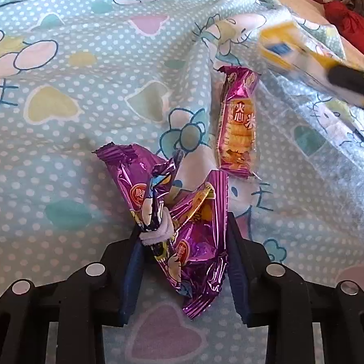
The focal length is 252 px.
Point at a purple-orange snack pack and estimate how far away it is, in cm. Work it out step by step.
Pixel: (237, 125)
Endpoints: (218, 120), (255, 122)
Size in pixels = √((255 − 218)² + (122 − 120)²) = 37 px
Actual size ≈ 2.4 cm
Depth = focal length × actual size / size in pixels = 252 × 2.4 / 37 = 16.3 cm
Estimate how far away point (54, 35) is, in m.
0.158
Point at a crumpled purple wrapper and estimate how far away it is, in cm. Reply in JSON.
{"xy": [183, 231], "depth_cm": 9.6}
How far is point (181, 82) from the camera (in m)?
0.158
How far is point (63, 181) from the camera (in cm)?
10.5
